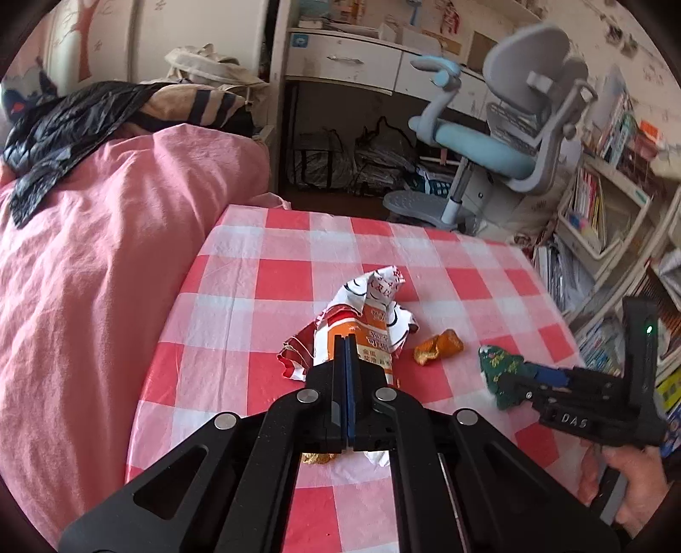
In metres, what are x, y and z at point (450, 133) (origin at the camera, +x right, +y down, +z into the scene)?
(0.290, -0.374, 0.569)

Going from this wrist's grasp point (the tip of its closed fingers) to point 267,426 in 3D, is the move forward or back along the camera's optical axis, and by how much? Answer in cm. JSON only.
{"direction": "back", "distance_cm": 6.8}

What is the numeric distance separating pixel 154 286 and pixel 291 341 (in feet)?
0.459

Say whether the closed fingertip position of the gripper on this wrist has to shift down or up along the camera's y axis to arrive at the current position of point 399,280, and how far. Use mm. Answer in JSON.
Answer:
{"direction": "up", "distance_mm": 32}

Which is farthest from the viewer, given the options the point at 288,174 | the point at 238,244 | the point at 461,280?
the point at 288,174

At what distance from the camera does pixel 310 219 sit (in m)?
0.334

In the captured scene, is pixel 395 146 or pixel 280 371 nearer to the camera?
pixel 280 371

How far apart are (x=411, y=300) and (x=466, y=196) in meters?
1.017

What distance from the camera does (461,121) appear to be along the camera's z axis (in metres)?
0.918

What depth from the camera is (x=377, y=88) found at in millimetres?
785

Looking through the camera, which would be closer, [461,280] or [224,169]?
[461,280]

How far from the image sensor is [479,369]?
0.709ft

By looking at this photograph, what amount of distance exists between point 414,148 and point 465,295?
54.53 inches

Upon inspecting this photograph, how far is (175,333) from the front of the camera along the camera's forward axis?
0.187m

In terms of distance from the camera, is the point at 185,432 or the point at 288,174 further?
the point at 288,174

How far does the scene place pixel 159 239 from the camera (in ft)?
0.739

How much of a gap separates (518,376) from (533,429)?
0.070 metres

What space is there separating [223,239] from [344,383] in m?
0.247

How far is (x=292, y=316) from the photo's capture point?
228 millimetres

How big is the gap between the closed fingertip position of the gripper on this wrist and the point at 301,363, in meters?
0.071

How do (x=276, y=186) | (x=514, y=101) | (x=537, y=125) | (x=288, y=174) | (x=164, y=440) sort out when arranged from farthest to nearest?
(x=288, y=174), (x=276, y=186), (x=537, y=125), (x=514, y=101), (x=164, y=440)

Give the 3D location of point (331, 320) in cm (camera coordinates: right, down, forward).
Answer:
(-0.6, 3.4, 20.0)

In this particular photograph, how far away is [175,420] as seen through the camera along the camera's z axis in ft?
0.456

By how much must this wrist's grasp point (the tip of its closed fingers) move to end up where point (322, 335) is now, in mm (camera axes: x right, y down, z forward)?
(-12, 9, 62)

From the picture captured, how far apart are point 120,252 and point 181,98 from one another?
1.332 feet

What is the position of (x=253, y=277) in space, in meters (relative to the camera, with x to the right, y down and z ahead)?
(-0.084, 0.001, 0.250)

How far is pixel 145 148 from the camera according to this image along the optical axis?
306 millimetres
